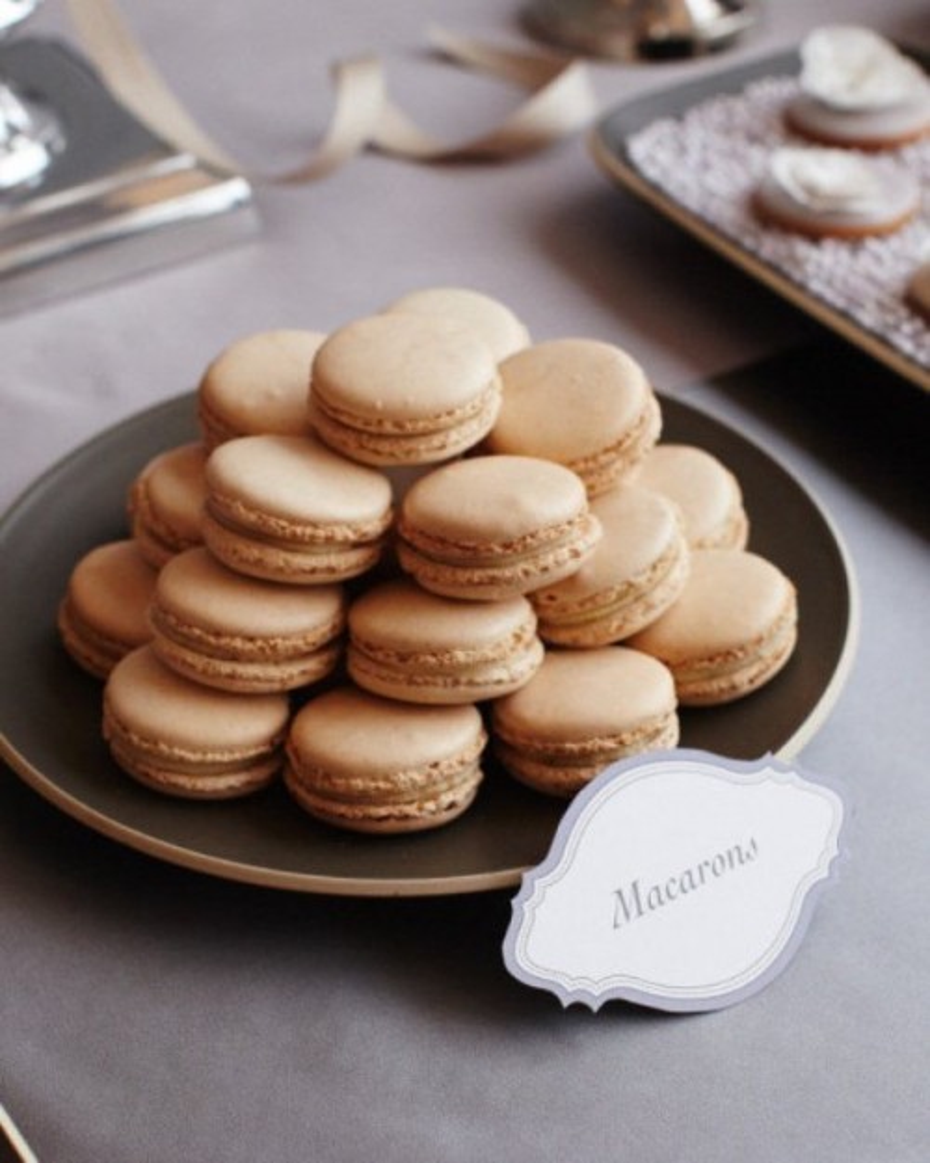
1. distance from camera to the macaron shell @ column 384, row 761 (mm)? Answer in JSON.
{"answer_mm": 552}
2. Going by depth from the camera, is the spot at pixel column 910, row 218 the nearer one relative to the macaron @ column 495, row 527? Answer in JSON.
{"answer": false}
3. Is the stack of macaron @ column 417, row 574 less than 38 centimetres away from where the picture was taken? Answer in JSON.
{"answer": false}
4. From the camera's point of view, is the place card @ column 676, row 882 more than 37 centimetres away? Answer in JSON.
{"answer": true}
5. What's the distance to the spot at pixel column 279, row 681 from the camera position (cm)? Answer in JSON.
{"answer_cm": 56.8}
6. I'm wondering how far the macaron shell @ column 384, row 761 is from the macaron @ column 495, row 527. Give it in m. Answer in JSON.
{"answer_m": 0.059}
